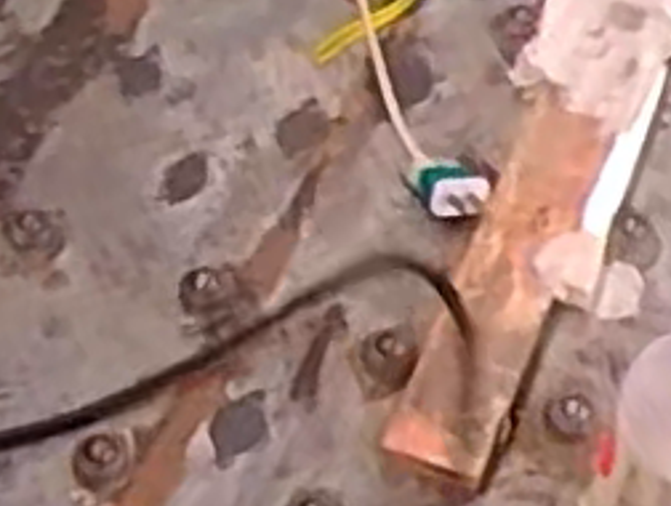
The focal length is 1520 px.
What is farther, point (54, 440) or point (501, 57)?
point (501, 57)

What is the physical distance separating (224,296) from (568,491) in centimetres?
18.9

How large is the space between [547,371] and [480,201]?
96 mm

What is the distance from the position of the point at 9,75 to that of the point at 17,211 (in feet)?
0.349

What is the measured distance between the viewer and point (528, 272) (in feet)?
2.492

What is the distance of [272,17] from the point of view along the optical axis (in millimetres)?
887

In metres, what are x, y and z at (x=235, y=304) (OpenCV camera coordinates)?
(-0.050, 0.026, 0.757)

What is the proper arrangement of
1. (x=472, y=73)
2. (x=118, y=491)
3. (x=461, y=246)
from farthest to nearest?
(x=472, y=73), (x=461, y=246), (x=118, y=491)

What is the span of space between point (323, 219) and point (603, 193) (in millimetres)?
143

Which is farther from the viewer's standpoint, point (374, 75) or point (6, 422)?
point (374, 75)

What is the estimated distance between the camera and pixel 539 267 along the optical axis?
0.761 meters

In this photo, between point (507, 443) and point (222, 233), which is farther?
point (222, 233)

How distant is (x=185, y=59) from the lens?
2.825ft

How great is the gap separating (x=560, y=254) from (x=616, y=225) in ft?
0.122

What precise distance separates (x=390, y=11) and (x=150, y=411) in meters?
0.296

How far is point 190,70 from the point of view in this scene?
0.857m

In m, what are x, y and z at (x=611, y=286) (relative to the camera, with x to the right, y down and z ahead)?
(0.135, 0.016, 0.763)

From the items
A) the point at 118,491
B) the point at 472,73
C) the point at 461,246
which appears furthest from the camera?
the point at 472,73

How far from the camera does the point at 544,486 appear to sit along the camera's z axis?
2.337 feet

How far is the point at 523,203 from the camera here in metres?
0.787

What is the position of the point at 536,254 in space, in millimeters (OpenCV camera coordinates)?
(100, 0, 766)

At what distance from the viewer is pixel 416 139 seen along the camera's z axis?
2.744 ft

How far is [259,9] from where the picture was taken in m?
0.893
